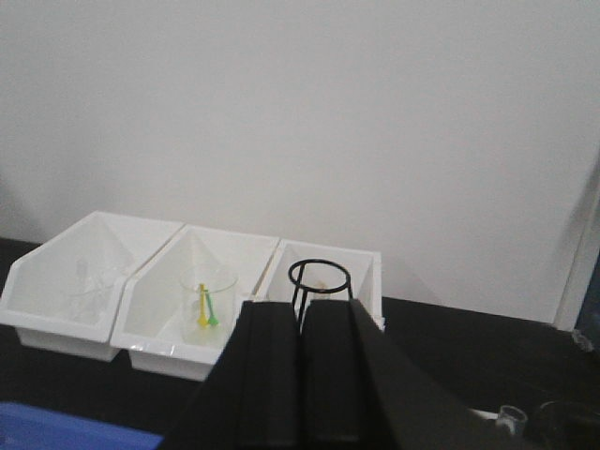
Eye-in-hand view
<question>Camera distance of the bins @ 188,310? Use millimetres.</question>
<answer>640mm</answer>
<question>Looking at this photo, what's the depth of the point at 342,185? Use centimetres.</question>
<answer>74.7cm</answer>
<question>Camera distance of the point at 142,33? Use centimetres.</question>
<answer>71.3cm</answer>
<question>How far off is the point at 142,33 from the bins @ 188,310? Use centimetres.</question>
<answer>42.4cm</answer>
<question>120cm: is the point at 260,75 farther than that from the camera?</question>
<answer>no</answer>
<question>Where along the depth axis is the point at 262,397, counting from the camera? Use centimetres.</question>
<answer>7.9cm</answer>
